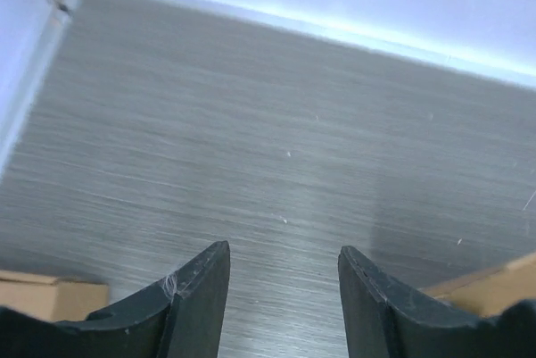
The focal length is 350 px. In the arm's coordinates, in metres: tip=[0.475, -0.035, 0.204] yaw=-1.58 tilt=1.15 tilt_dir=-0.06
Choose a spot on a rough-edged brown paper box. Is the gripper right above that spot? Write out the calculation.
Rough-edged brown paper box: pixel (45, 297)
Going straight down, the gripper lands at: (258, 278)
Offset right in the picture ≈ -0.158 m
Offset up in the picture ≈ -0.021 m
Picture right, in the arm's axes = (cos(yaw), sin(yaw)) = (cos(-1.58), sin(-1.58)) = (-0.009, -1.000)
Picture up, in the arm's axes = (-sin(yaw), cos(yaw)) = (1.000, -0.009)
Move = offset right × picture right + offset up × picture up = -0.158 × (-0.009, -1.000) + (-0.021) × (1.000, -0.009) = (-0.020, 0.158) m
Goal = tip + move = (0.475, -0.035) + (-0.020, 0.158) = (0.455, 0.123) m
Distance to move = √((-0.020)² + 0.158²) = 0.159 m
Lined up (within 0.02 m)? 0.159 ≥ 0.02, so no
